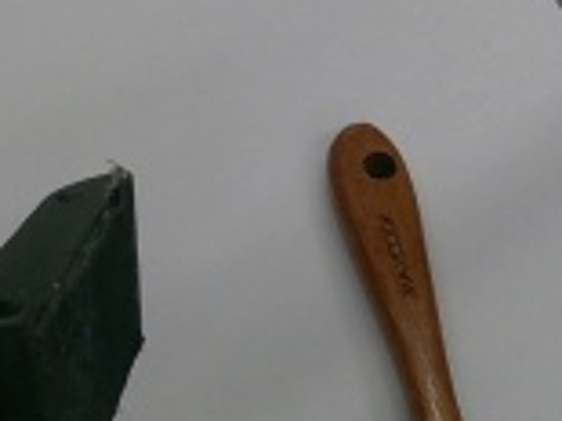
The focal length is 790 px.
For this image, is the camera closer to the spot at (487,230) or not, when compared with the spot at (248,23)? Answer in JSON.
=> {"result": true}
What depth would a depth sensor at the camera report for the brown wooden spoon at (418,346) (cm)? Roughly is fine. Answer in JSON.
=> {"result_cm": 20}
Work out how far the spot at (469,12) is from the camera's viewpoint. Use cm. Roughly is fine. Answer in JSON.
=> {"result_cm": 27}
